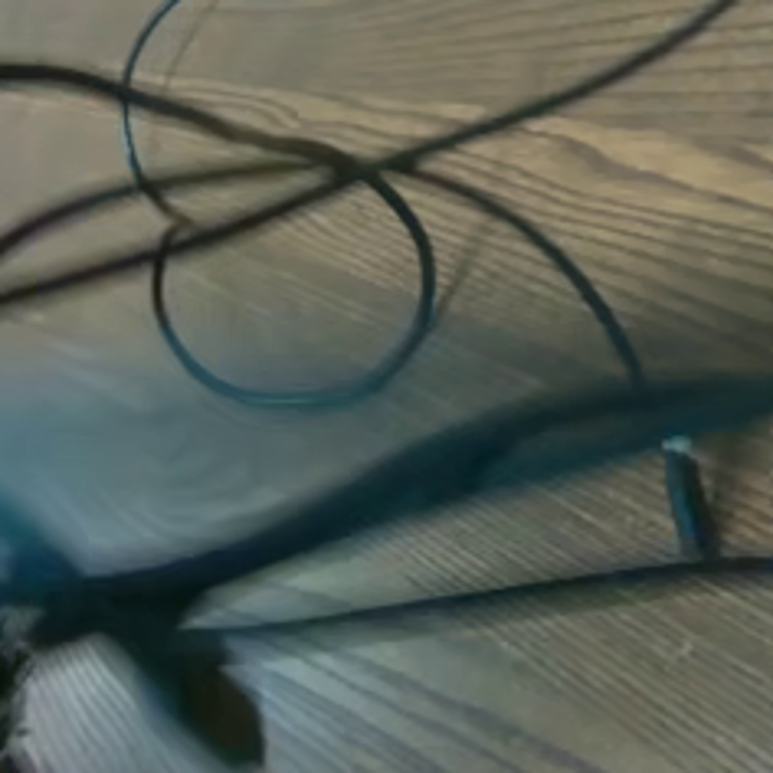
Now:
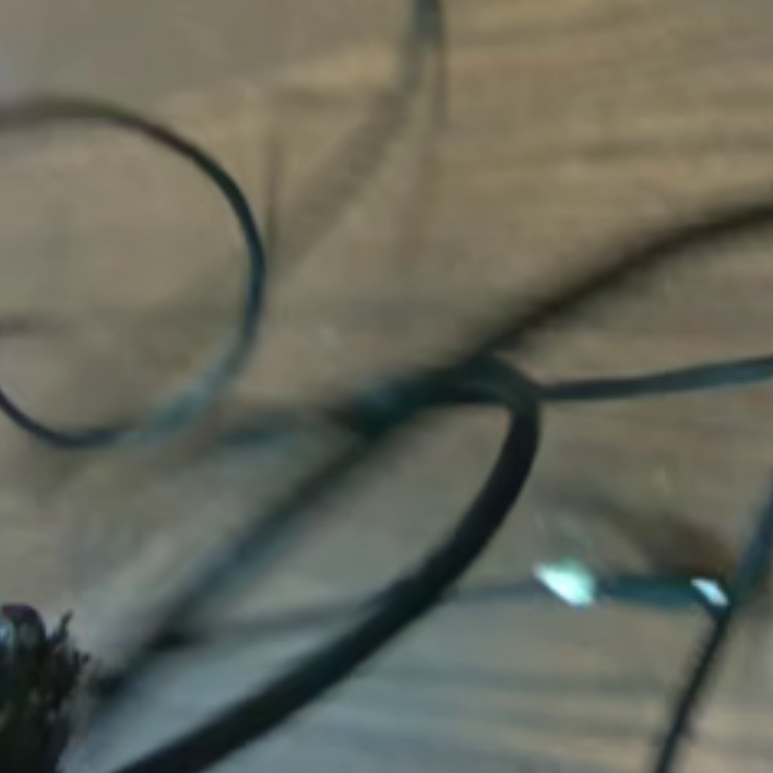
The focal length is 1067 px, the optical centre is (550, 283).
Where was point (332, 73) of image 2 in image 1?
[626, 146]
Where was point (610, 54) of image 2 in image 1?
out of view
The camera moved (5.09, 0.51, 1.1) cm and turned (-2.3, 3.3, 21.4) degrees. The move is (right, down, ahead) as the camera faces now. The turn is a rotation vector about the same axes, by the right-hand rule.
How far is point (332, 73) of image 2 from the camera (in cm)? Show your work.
In image 1: (626, 146)
Lens distortion: small
Without the rotation = (626, 146) rotated by (2.3, -3.3, -21.4) degrees = (503, 96)
Shift in x = 503 - 332 = 171 px
Pixels from centre = 503 - 550 = -47 px
Depth = (focal length × move right - pixels from centre × move ahead) / shift = (1067 × 5.09 - (-47) × 1.1) / 171 = (5431.03 - (-51.7)) / 171 = 5482.73 / 171 = 32.1 cm
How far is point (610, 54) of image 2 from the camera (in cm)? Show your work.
In image 1: out of view, so can't triangulate
Estimated depth ≈ 24.5 cm
